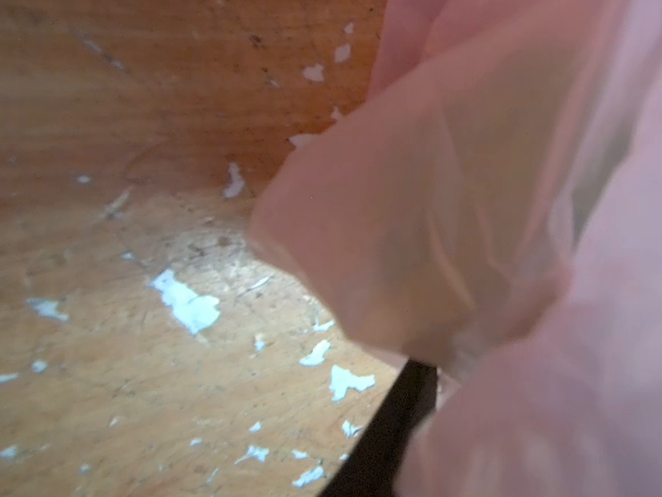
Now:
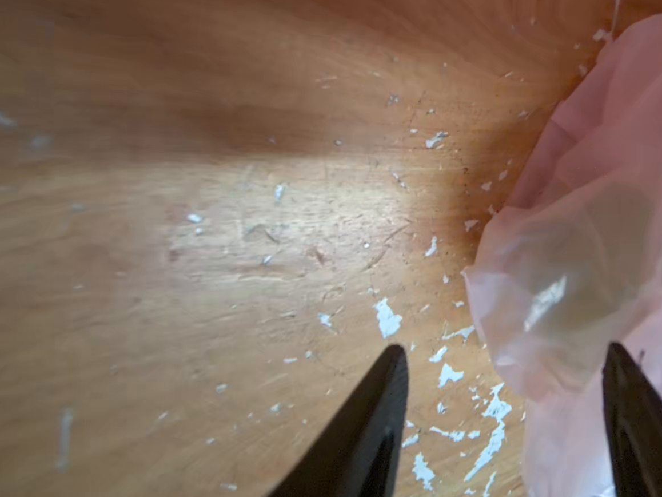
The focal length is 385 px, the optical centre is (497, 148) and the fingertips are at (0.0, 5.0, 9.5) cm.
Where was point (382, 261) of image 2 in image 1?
[129, 208]
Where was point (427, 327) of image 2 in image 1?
[278, 313]
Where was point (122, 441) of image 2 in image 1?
out of view
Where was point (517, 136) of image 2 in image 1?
out of view
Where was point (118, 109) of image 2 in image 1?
out of view
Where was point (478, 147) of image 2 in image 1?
out of view
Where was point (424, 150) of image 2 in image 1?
out of view
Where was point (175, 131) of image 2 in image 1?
out of view
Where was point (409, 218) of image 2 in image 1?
[162, 130]
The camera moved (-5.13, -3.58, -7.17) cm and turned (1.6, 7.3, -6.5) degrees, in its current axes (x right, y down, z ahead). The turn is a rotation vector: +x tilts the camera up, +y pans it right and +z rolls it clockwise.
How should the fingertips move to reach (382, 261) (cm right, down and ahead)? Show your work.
Match in image 1: (129, 208)
Lens distortion: small
With the camera's turn undone = (129, 208) rotated by (-1.6, -7.3, 6.5) degrees = (14, 177)
Disparity in x = 14 - 382 = -368 px
Pixels from centre = 14 - 497 = -483 px
Depth = (focal length * move right - pixels from centre * move ahead) / disparity = (385 * (-5.13) - (-483) * (-7.17)) / (-368) = (-1975.05 - 3463.11) / (-368) = -5438.16 / (-368) = 14.8 cm
Right of the camera ≈ -4.4 cm
Down from the camera ≈ 4.1 cm
From the fingertips = (right, down, depth) - fingertips = (-4.4, 4.1, 14.8) - (0.0, 5.0, 9.5) = (-4.4, -0.9, 5.3) cm
Between the fingers? no
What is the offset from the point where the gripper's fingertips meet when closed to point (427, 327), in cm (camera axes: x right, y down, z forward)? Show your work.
Match in image 1: (278, 313)
Lens distortion: small
With the camera's turn undone = (278, 313) rotated by (-1.6, -7.3, 6.5) degrees = (184, 310)
Disparity in x = 184 - 427 = -243 px
Pixels from centre = 184 - 497 = -313 px
Depth = (focal length * move right - pixels from centre * move ahead) / disparity = (385 * (-5.13) - (-313) * (-7.17)) / (-243) = (-1975.05 - 2244.21) / (-243) = -4219.26 / (-243) = 17.4 cm
Right of the camera ≈ -3.2 cm
Down from the camera ≈ 7.6 cm
From the fingertips = (right, down, depth) - fingertips = (-3.2, 7.6, 17.4) - (0.0, 5.0, 9.5) = (-3.2, 2.6, 7.9) cm
Between the fingers? no
